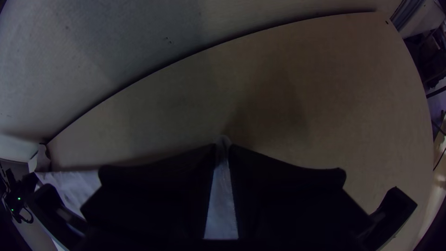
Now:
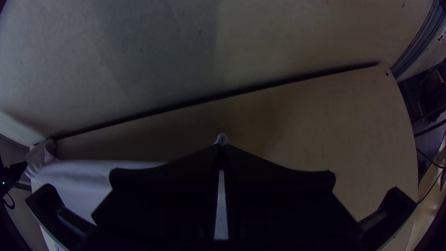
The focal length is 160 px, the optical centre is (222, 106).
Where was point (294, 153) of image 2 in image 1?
[277, 123]
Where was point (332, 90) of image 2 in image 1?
[321, 35]
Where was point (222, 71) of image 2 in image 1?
[164, 27]
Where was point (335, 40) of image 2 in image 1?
out of view
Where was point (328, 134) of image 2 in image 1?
[324, 92]
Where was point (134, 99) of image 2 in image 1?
[86, 84]
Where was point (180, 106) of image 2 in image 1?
[132, 81]
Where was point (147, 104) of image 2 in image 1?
[101, 87]
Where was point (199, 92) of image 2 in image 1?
[148, 60]
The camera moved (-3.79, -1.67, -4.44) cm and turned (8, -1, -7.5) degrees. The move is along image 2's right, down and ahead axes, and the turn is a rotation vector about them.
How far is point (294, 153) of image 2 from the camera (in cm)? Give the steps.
Match in image 1: (277, 123)
Lens distortion: too large to triangulate
Estimated depth ≈ 15.1 cm
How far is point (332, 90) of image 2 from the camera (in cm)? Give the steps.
Match in image 1: (321, 35)
Lens distortion: too large to triangulate
Estimated depth ≈ 16.7 cm
